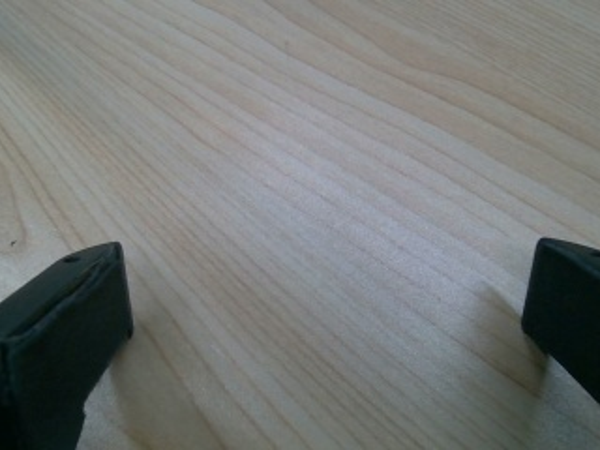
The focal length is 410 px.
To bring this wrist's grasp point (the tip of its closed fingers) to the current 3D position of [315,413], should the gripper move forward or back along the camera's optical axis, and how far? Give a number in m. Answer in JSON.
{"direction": "back", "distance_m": 0.024}

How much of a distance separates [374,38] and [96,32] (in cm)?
9.8

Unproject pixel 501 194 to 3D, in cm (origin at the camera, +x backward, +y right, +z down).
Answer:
(-11.5, 5.6, -0.9)

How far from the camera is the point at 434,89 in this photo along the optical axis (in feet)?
0.433

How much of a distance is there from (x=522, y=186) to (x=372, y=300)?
2.21 inches

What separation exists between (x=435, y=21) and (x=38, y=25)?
14.2 cm

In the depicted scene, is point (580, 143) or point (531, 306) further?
point (580, 143)

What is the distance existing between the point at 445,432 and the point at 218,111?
105 millimetres

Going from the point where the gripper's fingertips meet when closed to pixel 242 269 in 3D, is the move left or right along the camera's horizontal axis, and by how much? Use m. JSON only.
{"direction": "left", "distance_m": 0.021}

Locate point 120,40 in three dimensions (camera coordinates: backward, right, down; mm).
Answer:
(-140, -62, -64)

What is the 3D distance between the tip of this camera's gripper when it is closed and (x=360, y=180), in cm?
2.2

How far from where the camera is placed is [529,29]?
14.5 cm

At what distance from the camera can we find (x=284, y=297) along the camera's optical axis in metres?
0.100

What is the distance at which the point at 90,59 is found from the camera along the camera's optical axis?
135 millimetres

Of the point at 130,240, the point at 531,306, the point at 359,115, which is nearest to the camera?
the point at 531,306

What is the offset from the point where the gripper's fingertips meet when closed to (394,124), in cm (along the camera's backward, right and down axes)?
(-1.3, 2.2, -3.7)

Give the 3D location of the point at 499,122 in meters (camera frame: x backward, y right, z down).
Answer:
(-0.126, 0.061, -0.031)

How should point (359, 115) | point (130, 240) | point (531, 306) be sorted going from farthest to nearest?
point (359, 115) → point (130, 240) → point (531, 306)

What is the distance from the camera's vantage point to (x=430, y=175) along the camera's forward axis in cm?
11.7

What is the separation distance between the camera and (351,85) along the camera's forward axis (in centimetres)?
13.2

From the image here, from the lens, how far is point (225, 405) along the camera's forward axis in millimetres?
89

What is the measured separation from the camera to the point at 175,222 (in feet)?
0.357

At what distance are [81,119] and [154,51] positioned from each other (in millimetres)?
35

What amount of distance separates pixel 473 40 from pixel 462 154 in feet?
0.166

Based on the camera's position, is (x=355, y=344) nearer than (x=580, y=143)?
Yes

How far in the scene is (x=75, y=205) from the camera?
110 millimetres

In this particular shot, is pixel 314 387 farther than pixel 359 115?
No
